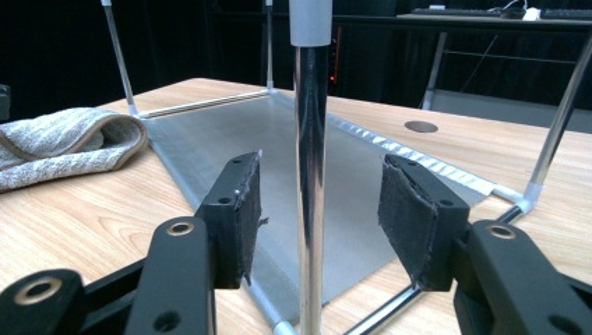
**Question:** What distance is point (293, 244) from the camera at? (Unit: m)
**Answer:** The depth is 0.250 m.

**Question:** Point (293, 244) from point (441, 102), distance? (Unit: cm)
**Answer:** ~163.4 cm

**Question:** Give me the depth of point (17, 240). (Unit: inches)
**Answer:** About 10.1 in from the camera.

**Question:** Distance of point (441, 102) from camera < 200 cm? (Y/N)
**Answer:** Y.

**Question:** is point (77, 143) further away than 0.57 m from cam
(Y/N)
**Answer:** N.

